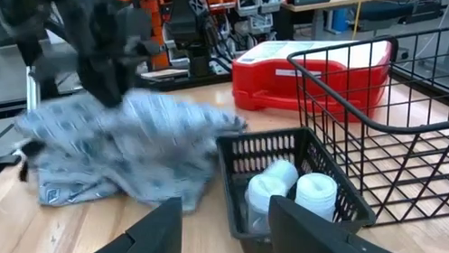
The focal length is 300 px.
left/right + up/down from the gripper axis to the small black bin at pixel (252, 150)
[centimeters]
Right 5.8 cm / down 6.3 cm

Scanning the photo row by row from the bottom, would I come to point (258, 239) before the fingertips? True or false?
True

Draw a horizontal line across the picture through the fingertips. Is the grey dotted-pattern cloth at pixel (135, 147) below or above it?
Above

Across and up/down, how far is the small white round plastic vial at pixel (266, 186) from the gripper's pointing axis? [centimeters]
Right 5.2 cm / down 6.1 cm

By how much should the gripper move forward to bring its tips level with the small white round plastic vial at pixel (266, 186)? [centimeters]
14.6 cm

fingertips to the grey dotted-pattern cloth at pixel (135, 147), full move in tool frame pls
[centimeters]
Left 8.3 cm / down 5.5 cm / forward 24.0 cm

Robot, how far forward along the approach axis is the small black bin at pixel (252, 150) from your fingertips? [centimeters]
25.2 cm

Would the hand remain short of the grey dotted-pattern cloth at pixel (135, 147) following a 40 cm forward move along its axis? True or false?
False

